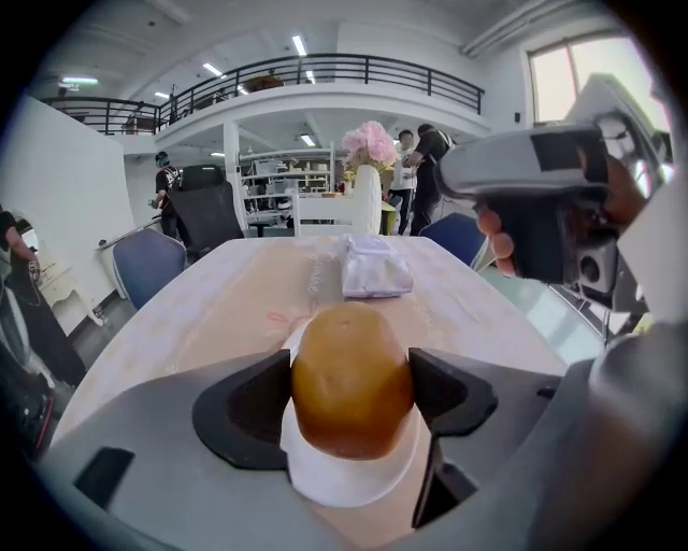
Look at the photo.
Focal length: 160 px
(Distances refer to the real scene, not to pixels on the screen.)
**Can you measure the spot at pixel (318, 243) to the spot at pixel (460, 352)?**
It comes to 0.393 m.

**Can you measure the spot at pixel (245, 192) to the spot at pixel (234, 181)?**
It comes to 0.355 m.

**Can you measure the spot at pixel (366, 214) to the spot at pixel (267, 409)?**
It comes to 0.376 m.

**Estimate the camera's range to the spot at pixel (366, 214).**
0.366 m or so.

